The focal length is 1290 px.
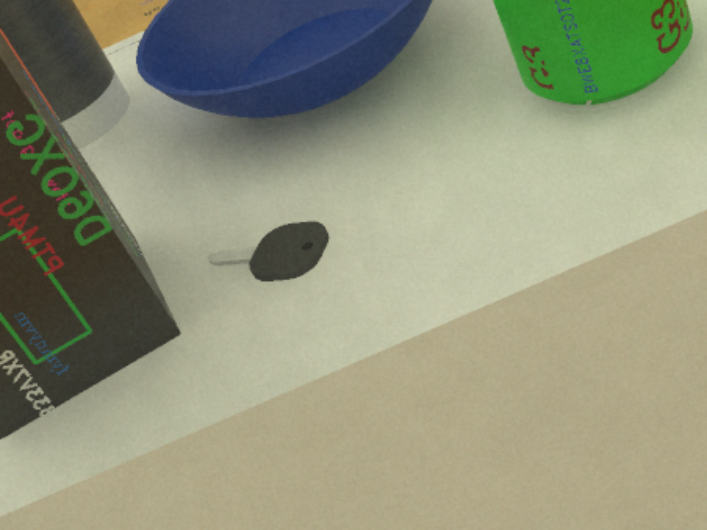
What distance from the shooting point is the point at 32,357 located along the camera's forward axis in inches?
16.39

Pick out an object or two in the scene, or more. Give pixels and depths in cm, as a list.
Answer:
- bowl (297, 13): 56.7 cm
- key (280, 252): 44.2 cm

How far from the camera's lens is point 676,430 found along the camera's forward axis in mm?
427

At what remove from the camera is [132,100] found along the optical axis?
0.58m

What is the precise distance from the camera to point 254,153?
505 mm
